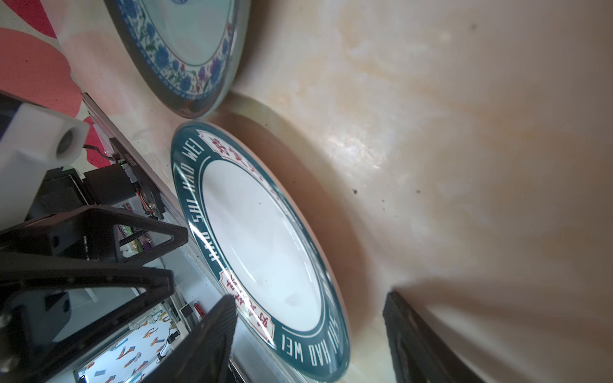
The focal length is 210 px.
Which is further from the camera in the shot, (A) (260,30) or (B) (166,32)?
(B) (166,32)

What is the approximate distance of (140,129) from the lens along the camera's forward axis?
272mm

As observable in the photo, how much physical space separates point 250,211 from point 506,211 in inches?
4.92

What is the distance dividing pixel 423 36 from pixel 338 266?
0.095m

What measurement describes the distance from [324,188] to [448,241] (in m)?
0.048

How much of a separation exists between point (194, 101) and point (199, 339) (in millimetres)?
105

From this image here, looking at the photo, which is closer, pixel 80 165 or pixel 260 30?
pixel 260 30

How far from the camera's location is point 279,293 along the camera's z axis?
0.528 feet

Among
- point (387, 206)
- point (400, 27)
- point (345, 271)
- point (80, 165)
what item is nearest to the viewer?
point (400, 27)

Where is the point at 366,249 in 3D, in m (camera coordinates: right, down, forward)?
(0.025, 0.027, 0.093)

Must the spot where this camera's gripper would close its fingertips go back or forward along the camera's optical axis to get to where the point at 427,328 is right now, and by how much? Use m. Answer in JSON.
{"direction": "back", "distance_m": 0.023}

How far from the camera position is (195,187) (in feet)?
0.600

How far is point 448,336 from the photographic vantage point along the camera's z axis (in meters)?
0.083

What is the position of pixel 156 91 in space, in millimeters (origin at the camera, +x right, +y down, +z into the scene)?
(-96, -54, 135)

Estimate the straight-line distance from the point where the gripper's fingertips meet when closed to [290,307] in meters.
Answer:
0.073

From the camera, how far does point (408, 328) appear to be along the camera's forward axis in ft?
0.239

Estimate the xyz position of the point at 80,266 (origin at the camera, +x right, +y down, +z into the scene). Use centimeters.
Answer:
(-12.4, 4.2, 11.6)

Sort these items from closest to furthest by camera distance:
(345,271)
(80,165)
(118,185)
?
(345,271) → (118,185) → (80,165)

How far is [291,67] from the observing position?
0.080 metres

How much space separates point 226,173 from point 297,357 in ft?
0.448

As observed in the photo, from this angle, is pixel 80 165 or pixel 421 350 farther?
pixel 80 165

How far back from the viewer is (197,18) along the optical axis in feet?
0.334

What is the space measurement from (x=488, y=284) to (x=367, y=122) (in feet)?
0.197

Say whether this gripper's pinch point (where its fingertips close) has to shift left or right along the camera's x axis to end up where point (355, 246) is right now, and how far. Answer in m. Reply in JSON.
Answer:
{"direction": "right", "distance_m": 0.022}

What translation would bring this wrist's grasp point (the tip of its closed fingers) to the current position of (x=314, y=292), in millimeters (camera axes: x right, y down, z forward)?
(4, 8, 29)

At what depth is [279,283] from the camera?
0.154m

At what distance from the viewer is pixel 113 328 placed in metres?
0.125
